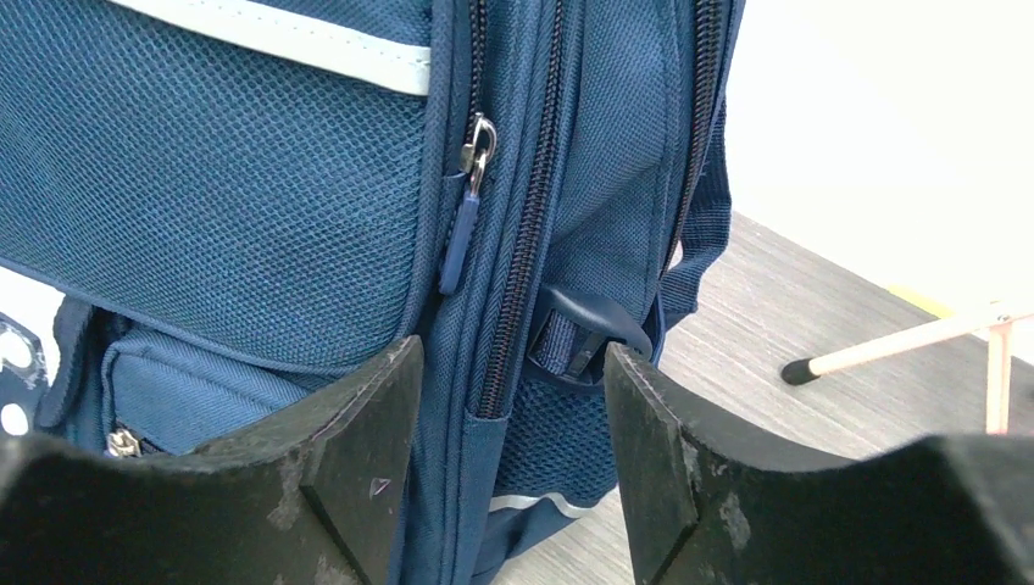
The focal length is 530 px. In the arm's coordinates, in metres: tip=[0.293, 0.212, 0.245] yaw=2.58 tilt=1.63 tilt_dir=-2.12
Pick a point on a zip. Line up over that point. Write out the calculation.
Zip: at (533, 213)
Where the gripper would land: (508, 351)
Error right in the picture ≈ 0.002 m
Error up in the picture ≈ 0.010 m
Picture right, in the arm's axes = (cos(yaw), sin(yaw)) = (cos(2.58), sin(2.58)) = (-0.846, 0.533)
Picture up, in the arm's axes = (-sin(yaw), cos(yaw)) = (-0.533, -0.846)
Move = error right × picture right + error up × picture up = 0.002 × (-0.846, 0.533) + 0.010 × (-0.533, -0.846) = (-0.007, -0.007) m
Goal = tip + move = (0.293, 0.212) + (-0.007, -0.007) = (0.286, 0.205) m
Distance to move = √((-0.007)² + (-0.007)²) = 0.010 m
Lined up before the move (within 0.02 m)? 0.010 < 0.02, so yes
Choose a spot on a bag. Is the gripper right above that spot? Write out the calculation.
Bag: at (313, 177)
Where the gripper would land: (508, 351)
Error right in the picture ≈ -0.050 m
Error up in the picture ≈ 0.012 m
Picture right, in the arm's axes = (cos(yaw), sin(yaw)) = (cos(2.58), sin(2.58)) = (-0.846, 0.533)
Picture up, in the arm's axes = (-sin(yaw), cos(yaw)) = (-0.533, -0.846)
Move = error right × picture right + error up × picture up = -0.050 × (-0.846, 0.533) + 0.012 × (-0.533, -0.846) = (0.036, -0.037) m
Goal = tip + move = (0.293, 0.212) + (0.036, -0.037) = (0.329, 0.175) m
Distance to move = √(0.036² + (-0.037)²) = 0.052 m
Lined up (within 0.02 m)? 0.052 ≥ 0.02, so no
